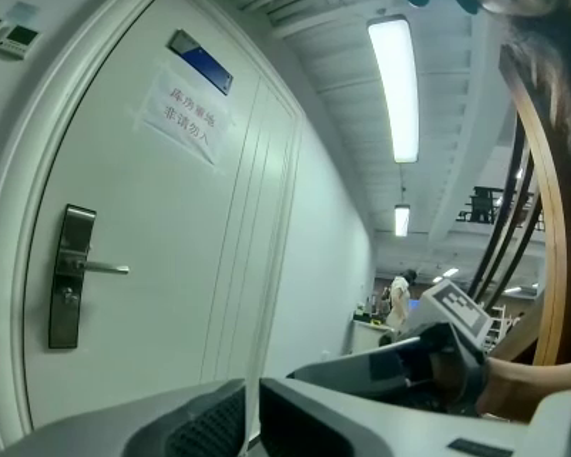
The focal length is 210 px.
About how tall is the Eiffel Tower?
About 330 metres
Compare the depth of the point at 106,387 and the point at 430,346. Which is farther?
point at 106,387
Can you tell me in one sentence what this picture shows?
A wide-angle view from a gripper shows a closed pale door with a metal handle, beside a bright indoor space with ceiling lights.
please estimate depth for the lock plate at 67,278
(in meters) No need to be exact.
0.32
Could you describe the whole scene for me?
A pale door with a paper notice and a blue plaque fills the left side, next to a plain white wall. Long bright lights hang from a white ceiling, and a person in light clothing stands in the background. Dark gripper fingers and someone's arm are visible near the bottom.
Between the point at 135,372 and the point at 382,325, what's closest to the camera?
point at 135,372
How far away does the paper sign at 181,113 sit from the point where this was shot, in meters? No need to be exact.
0.61
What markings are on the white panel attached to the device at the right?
It has a blocky black-and-white square pattern.
